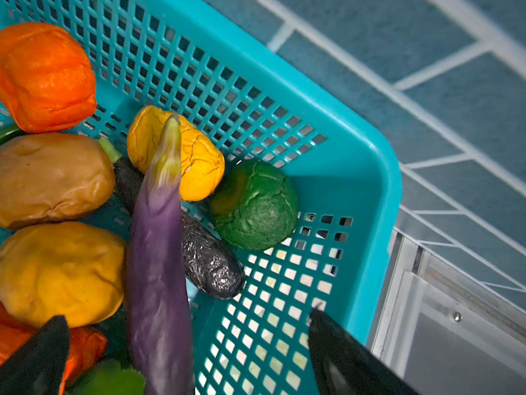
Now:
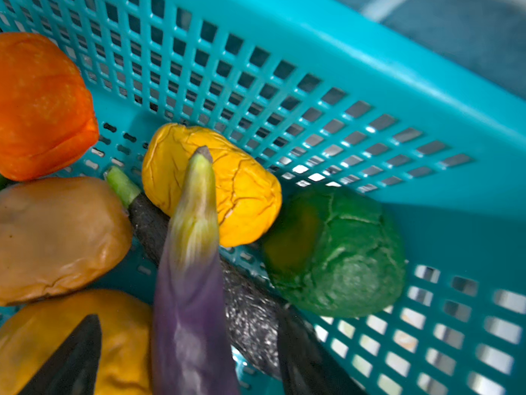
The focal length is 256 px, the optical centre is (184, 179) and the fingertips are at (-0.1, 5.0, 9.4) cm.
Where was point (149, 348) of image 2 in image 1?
[124, 260]
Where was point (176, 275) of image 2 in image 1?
[151, 193]
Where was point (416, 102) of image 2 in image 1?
[293, 98]
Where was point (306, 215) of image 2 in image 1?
[239, 176]
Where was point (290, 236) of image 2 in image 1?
[228, 192]
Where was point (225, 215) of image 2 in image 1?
[185, 170]
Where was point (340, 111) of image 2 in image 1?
[258, 103]
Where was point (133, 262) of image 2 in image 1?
[110, 213]
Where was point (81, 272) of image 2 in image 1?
[77, 200]
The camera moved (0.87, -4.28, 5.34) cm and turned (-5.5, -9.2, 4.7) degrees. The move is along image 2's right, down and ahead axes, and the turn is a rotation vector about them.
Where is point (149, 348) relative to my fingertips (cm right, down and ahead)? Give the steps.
Match in image 1: (124, 260)
Lens distortion: small
Without the rotation = (124, 260) rotated by (5.5, 9.2, -4.7) degrees = (173, 235)
Parallax in y = 235 - 348 = -113 px
Pixels from centre = 235 - 179 = 56 px
Depth = (focal length * move down - pixels from centre * move ahead) / parallax = (256 * (-4.28) - 56 * 5.34) / (-113) = (-1095.68 - 299.04) / (-113) = -1394.72 / (-113) = 12.3 cm
Right of the camera: about -1.7 cm
Down from the camera: about 7.5 cm
From the fingertips = (right, down, depth) - fingertips = (-1.7, 7.5, 12.3) - (-0.1, 5.0, 9.4) = (-1.6, 2.5, 2.9) cm
Would the fingertips close on that exact spot? no
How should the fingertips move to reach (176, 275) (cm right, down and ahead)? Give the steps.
Match in image 1: (151, 193)
Lens distortion: small
Without the rotation = (151, 193) rotated by (5.5, 9.2, -4.7) degrees = (193, 169)
Parallax in y = 169 - 275 = -106 px
Pixels from centre = 169 - 179 = -10 px
Depth = (focal length * move down - pixels from centre * move ahead) / parallax = (256 * (-4.28) - (-10) * 5.34) / (-106) = (-1095.68 - (-53.4)) / (-106) = -1042.28 / (-106) = 9.8 cm
Right of the camera: about -0.3 cm
Down from the camera: about 3.5 cm
From the fingertips = (right, down, depth) - fingertips = (-0.3, 3.5, 9.8) - (-0.1, 5.0, 9.4) = (-0.2, -1.5, 0.4) cm
Would the fingertips close on that exact spot? maybe
